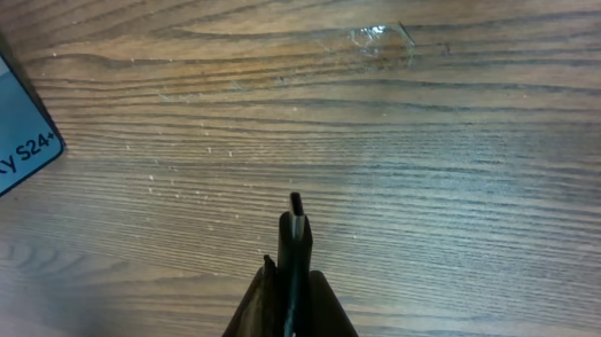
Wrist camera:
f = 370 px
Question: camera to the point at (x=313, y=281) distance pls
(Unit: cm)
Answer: about 8.5 cm

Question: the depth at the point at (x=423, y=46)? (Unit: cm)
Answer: about 14.0 cm

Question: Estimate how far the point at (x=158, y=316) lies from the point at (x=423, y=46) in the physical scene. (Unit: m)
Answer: about 0.297 m

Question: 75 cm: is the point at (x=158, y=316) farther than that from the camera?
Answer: no

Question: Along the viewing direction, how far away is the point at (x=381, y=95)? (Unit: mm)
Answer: about 156 mm

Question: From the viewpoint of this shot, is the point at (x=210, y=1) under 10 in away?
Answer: yes

